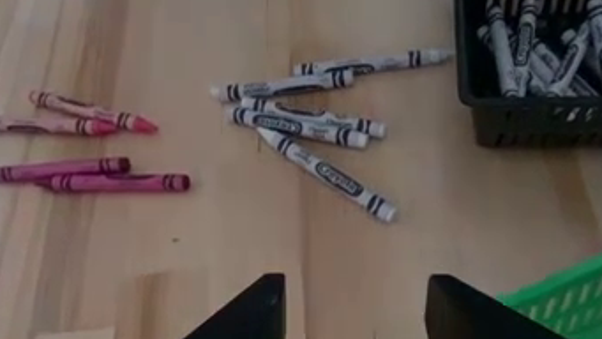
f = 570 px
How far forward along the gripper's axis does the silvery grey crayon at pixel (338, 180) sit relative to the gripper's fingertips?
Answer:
roughly 177 mm
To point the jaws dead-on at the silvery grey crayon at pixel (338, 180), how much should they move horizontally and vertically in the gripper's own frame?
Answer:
4 mm to the right / 31 mm down
